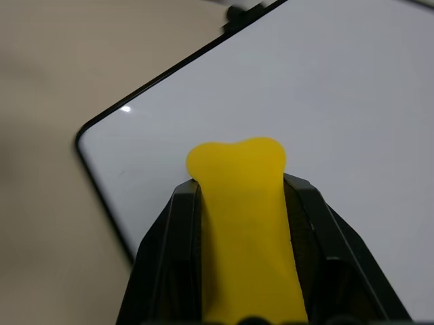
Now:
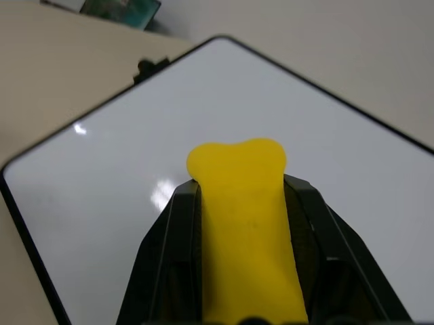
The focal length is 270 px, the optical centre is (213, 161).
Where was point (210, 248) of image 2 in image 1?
moved
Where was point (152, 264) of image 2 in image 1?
on the gripper
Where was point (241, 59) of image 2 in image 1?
out of view
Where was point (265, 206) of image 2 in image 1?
moved
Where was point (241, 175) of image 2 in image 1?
moved
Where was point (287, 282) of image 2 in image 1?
moved
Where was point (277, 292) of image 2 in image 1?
moved
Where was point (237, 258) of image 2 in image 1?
moved
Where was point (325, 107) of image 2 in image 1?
out of view
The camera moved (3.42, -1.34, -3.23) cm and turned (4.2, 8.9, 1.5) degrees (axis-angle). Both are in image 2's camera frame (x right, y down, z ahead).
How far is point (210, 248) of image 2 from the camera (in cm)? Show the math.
Match in image 1: it moved, so can't triangulate
Depth ≈ 8.6 cm
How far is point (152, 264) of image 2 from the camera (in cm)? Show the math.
Match in image 1: it moves with the camera, so can't triangulate
Depth ≈ 6.1 cm
